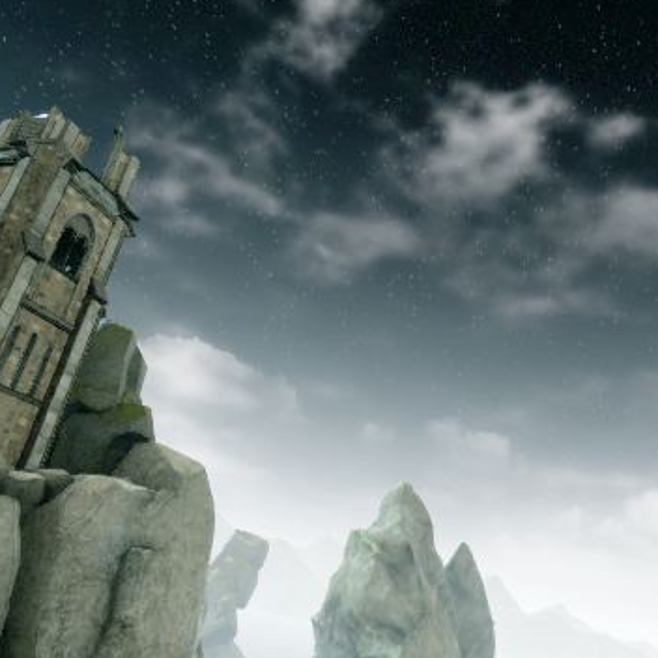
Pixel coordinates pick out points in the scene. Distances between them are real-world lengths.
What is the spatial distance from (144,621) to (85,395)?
37.0 feet

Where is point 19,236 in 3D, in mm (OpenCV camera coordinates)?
(-13139, -4035, 25357)

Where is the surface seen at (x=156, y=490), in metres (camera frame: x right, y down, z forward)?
(-7.41, 6.79, 26.65)

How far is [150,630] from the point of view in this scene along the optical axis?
23.7 m

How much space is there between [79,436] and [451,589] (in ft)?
195

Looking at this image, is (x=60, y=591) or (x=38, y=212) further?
(x=38, y=212)

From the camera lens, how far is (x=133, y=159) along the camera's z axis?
32.0m

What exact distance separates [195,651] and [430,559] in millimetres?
50498

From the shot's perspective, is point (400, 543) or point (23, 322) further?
point (400, 543)

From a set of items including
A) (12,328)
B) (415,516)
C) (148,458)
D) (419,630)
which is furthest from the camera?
(415,516)

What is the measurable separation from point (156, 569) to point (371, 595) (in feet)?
156

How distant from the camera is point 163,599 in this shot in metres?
24.6

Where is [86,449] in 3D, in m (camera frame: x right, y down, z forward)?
(-11.38, 5.51, 29.05)

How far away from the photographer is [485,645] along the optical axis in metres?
72.5

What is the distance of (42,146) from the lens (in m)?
26.6

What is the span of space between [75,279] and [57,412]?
19.6 ft

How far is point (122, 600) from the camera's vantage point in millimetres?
23020

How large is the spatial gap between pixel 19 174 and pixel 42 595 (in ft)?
55.3

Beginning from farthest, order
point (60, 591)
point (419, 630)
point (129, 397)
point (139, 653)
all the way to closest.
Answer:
point (419, 630)
point (129, 397)
point (139, 653)
point (60, 591)

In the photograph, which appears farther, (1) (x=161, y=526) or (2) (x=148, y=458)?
(2) (x=148, y=458)

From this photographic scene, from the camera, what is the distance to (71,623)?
2176 centimetres

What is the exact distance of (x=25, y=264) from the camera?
2472 centimetres

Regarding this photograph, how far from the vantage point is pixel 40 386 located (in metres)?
26.5
